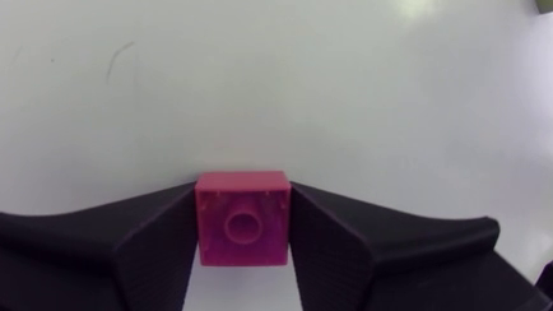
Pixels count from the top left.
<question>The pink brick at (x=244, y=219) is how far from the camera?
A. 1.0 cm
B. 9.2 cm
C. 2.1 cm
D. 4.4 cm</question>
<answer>B</answer>
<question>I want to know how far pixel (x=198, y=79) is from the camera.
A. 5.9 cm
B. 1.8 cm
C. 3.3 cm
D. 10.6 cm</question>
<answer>D</answer>
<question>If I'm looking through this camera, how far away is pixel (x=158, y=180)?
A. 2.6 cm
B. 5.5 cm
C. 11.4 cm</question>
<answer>C</answer>
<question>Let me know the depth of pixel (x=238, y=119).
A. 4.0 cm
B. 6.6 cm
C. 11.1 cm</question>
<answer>C</answer>
